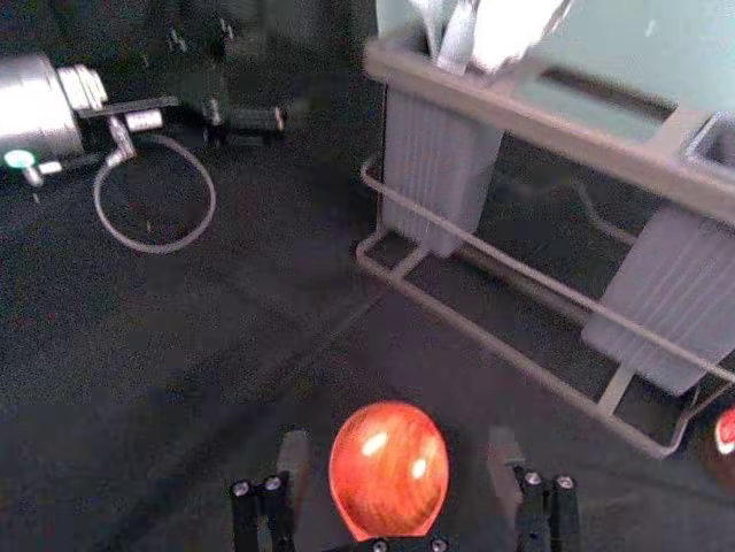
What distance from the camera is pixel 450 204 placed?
0.271m

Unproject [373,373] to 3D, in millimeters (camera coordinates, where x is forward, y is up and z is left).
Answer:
(296, -63, -5)

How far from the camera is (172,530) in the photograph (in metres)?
0.236

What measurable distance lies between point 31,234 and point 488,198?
0.393m

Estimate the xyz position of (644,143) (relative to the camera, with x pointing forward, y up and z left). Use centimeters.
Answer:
(18.1, 5.4, -11.2)

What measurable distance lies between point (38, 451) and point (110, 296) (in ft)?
0.368

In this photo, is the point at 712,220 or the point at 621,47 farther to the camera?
the point at 621,47

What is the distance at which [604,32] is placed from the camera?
0.644 m

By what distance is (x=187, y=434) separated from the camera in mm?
269

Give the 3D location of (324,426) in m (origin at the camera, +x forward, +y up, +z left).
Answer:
(0.274, -0.090, 0.026)

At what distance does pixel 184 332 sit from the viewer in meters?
0.313

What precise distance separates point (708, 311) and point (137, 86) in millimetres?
345

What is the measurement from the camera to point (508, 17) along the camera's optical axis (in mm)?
190

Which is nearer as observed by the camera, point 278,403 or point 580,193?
point 278,403

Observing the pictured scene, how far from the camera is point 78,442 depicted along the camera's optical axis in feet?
0.868

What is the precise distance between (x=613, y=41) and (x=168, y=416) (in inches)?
28.98

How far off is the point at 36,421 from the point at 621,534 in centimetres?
34.2

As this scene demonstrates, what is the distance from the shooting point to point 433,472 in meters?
0.230

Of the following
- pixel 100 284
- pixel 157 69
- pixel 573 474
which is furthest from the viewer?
pixel 100 284

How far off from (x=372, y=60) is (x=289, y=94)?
314 mm

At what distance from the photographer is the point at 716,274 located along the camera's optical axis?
0.188m

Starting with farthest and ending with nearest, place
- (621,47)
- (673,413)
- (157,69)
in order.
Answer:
(621,47) → (157,69) → (673,413)

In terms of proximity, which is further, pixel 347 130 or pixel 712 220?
pixel 347 130
